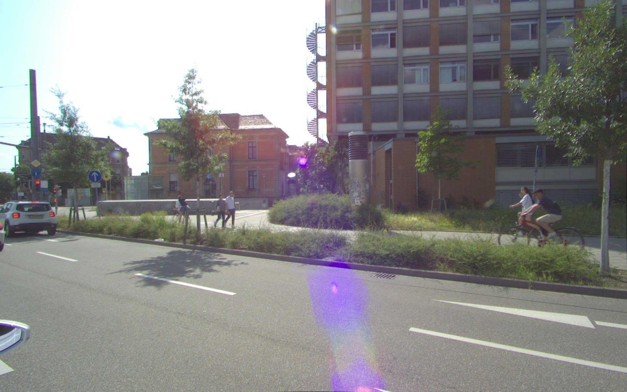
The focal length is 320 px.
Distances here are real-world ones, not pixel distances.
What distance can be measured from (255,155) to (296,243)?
44963 millimetres

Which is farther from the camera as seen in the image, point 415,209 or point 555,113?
point 415,209

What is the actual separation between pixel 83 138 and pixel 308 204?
1371 centimetres

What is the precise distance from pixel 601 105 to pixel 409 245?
4237 mm

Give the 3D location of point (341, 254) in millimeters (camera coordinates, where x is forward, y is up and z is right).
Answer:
(8318, -1313, 707)

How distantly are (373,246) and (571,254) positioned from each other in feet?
13.1

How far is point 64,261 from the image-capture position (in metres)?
8.44

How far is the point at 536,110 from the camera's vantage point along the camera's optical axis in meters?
5.75

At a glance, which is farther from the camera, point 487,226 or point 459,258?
point 487,226

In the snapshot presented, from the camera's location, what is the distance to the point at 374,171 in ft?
92.2

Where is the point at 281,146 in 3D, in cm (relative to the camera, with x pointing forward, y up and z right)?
(4871, 814, -498)

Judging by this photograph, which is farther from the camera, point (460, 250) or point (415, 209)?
point (415, 209)

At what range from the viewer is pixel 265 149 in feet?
153

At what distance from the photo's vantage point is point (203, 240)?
1151cm

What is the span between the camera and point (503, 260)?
20.9ft

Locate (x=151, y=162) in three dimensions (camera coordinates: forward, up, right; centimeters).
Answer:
(4862, 572, -2460)

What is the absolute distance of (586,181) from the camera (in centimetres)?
1965

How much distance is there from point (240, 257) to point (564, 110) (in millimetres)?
7850

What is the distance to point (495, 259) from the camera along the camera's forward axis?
21.1 feet

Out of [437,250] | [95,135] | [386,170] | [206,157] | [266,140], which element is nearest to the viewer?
[437,250]

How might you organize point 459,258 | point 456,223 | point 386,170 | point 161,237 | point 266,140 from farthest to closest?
point 266,140
point 386,170
point 456,223
point 161,237
point 459,258

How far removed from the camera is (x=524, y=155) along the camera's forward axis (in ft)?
66.2

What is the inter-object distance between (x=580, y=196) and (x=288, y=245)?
66.1 ft
